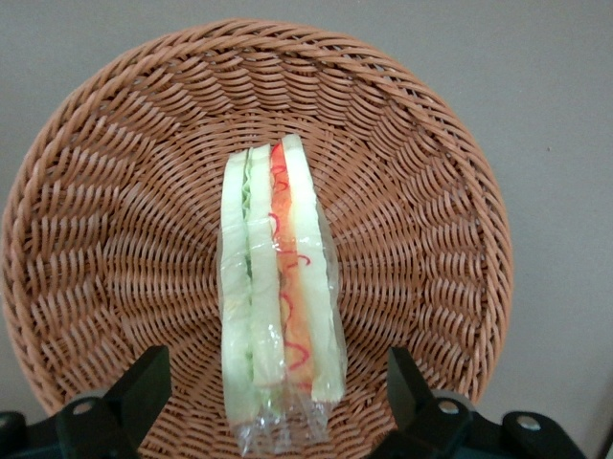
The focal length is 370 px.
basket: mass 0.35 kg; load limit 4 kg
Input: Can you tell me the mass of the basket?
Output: The basket has a mass of 0.35 kg.
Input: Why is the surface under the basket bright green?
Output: The surface under the basket is actually grey, not bright green.
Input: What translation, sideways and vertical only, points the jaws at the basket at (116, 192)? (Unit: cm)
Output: I'd say 11.4 cm left and 6.6 cm up.
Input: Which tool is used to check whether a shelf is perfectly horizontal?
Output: A spirit level
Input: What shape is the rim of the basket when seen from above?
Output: The rim of the basket is round.
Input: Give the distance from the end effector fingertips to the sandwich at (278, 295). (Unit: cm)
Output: Around 2.7 cm to the sandwich at (278, 295).
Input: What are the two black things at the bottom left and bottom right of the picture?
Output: They look like the fingers of a gripper.
